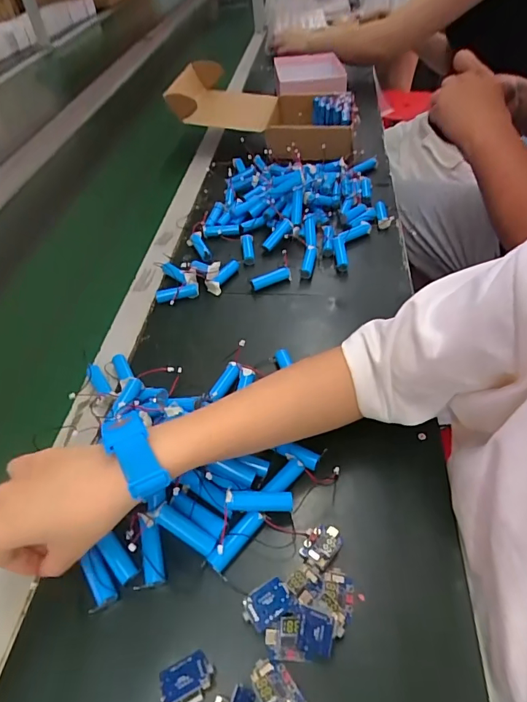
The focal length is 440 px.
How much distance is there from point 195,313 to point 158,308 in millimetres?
45

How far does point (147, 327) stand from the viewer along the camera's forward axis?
50.3 centimetres

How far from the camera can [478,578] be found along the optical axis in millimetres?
306

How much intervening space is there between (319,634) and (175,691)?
0.094 m

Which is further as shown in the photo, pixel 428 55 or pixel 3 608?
pixel 428 55

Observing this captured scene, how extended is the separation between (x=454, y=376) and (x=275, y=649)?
216mm

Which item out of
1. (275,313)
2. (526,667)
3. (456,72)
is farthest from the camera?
(456,72)

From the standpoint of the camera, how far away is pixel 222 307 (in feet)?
1.734

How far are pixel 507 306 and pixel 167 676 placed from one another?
309mm

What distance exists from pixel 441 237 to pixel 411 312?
63.6 centimetres

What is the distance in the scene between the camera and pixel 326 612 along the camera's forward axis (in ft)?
0.901

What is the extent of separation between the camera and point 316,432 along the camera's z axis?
35.8 cm

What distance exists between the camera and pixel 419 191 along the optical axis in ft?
2.702

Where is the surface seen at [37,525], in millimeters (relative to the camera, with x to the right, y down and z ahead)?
(-136, 105, 266)

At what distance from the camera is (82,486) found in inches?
10.70

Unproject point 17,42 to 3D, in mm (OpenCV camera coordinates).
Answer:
(-699, -879, 1260)

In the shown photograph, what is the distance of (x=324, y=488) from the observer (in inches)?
14.37

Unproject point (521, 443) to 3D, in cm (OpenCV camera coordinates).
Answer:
(14.1, 5.1, 24.3)

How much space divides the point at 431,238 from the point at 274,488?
2.285 ft

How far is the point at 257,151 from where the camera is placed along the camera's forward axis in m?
0.743

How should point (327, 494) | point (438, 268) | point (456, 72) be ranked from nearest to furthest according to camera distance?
point (327, 494) → point (456, 72) → point (438, 268)

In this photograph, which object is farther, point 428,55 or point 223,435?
point 428,55

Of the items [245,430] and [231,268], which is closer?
[245,430]
